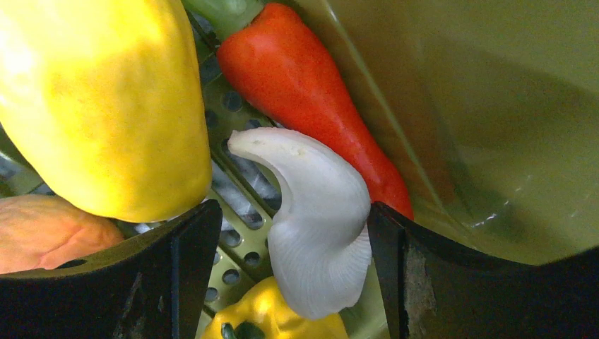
I need to know whether the yellow pepper at (261, 310) is less than 9cm from the hand's fingertips.
A) Yes B) No
A
Is the peach-coloured round fruit at (53, 233) to your left, gripper-wise?
A) No B) Yes
B
Robot, how far are your fingertips from the yellow oval fruit at (102, 120)?
A) 8.7cm B) 4.9cm
A
